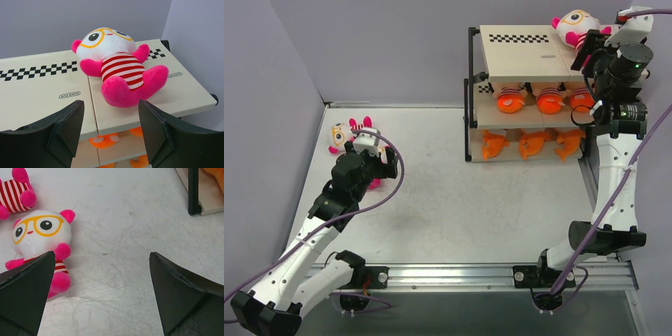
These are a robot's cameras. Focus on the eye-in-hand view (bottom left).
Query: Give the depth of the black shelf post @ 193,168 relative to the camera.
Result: It's about 42 cm away.
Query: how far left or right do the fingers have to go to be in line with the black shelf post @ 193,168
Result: Estimate: 20 cm to the right.
